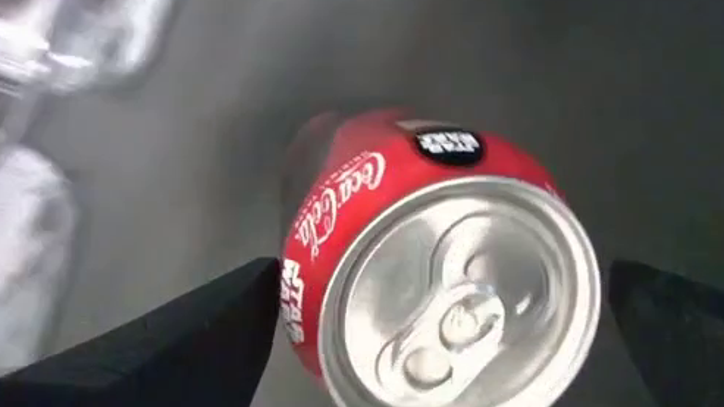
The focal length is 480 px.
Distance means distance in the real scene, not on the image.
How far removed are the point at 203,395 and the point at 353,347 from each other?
26 mm

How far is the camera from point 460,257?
8.6cm

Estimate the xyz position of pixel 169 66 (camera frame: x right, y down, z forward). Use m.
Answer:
(-0.067, -0.048, 0.172)

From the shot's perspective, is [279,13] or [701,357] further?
[279,13]

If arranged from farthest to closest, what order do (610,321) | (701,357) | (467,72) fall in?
(610,321), (467,72), (701,357)

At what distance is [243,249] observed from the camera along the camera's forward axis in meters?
0.19

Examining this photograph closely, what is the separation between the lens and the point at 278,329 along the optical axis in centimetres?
20.3

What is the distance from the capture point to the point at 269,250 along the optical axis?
0.19 metres

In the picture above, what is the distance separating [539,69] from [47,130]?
185mm

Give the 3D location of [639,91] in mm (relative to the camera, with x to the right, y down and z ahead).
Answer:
(125, -50, 202)

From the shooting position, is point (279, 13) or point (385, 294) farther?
point (279, 13)

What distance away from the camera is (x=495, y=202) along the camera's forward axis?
0.275ft

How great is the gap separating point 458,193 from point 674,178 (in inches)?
7.48

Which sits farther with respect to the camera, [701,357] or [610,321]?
[610,321]

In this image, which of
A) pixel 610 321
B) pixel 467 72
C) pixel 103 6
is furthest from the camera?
pixel 610 321

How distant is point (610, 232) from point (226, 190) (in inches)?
6.84

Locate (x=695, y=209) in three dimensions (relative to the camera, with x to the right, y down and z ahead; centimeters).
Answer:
(16.7, 0.3, 22.2)

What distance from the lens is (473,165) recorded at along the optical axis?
8.2cm

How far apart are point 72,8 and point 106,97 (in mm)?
29

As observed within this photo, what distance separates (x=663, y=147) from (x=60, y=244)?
25.5cm

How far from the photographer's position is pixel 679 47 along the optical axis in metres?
0.20

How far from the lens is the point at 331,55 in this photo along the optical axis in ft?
0.59

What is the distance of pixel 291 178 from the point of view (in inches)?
7.36
